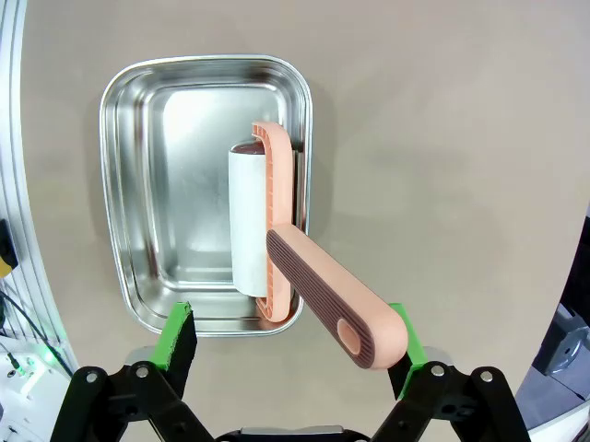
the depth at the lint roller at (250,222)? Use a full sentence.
Along the camera's viewing axis, the lint roller at (250,222) is 8.4 in out.
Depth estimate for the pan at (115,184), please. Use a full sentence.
The distance from the camera to the pan at (115,184) comes out to 7.6 in.
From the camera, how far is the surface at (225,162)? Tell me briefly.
The surface at (225,162) sits 9.6 in from the camera.
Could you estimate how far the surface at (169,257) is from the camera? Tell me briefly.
The surface at (169,257) is at a depth of 10.3 in.
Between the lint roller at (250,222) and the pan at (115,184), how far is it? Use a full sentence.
distance from the pan at (115,184) to the lint roller at (250,222) is roughly 3.6 in
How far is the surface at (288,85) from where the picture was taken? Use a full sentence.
Measured from the camera, the surface at (288,85) is 8.1 in away.
